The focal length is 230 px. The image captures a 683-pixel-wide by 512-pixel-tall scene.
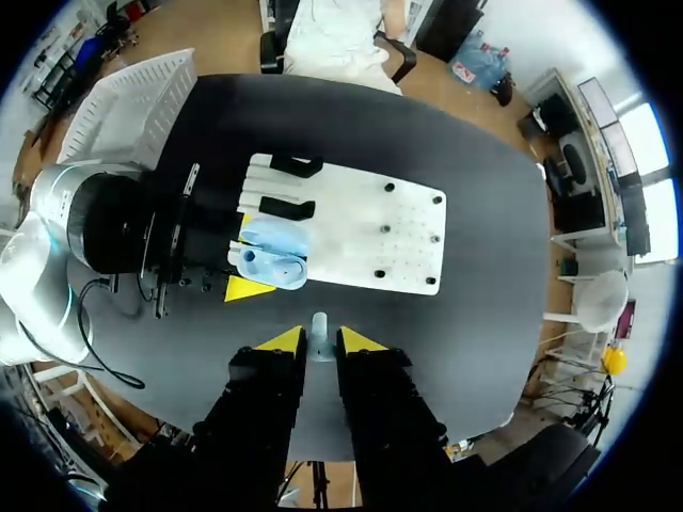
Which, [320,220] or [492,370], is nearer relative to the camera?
[320,220]

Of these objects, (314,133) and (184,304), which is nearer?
(184,304)

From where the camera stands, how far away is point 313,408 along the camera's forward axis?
275 mm

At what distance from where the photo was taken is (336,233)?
0.29 meters

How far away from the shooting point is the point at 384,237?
29.9 cm

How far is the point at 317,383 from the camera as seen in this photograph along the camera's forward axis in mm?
279

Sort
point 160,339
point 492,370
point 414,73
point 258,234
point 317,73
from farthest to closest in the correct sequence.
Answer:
point 414,73
point 317,73
point 492,370
point 160,339
point 258,234

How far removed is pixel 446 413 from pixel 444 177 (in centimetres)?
42.7

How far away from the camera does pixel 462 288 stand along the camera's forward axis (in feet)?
1.03

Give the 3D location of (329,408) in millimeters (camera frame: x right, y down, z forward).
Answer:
(0, 238, 277)

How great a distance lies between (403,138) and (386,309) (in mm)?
269

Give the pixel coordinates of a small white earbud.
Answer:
(318, 323)

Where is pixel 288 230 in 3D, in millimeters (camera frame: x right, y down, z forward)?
(-26, -11, 141)

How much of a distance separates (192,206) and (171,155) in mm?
232

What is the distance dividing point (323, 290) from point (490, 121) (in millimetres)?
1960

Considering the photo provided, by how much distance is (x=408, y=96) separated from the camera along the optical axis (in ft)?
3.86

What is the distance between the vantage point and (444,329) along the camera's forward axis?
0.30m

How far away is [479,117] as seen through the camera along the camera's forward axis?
1.24 meters
